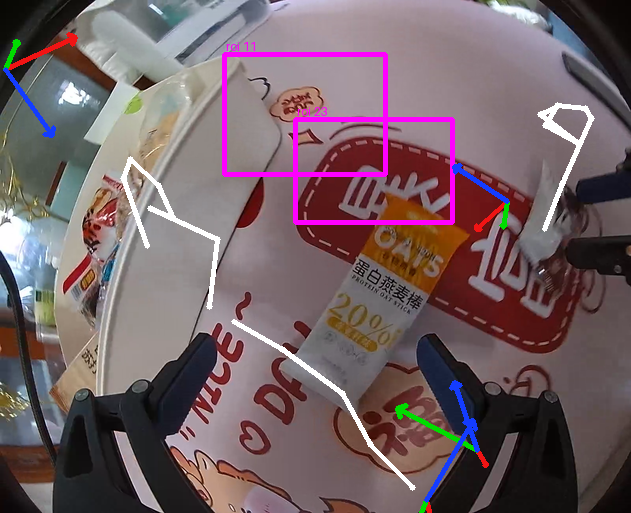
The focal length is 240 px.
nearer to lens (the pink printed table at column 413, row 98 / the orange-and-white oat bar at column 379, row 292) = the orange-and-white oat bar
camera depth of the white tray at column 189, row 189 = 123 millimeters
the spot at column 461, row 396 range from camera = 62 millimeters
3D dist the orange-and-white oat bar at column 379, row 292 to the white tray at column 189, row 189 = 119 millimeters
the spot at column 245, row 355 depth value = 157 millimeters
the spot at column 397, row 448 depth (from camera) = 111 millimeters
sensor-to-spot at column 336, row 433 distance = 126 millimeters
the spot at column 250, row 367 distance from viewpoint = 154 millimeters
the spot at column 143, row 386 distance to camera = 62 millimeters
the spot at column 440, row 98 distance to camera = 138 millimeters
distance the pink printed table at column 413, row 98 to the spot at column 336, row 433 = 247 millimeters
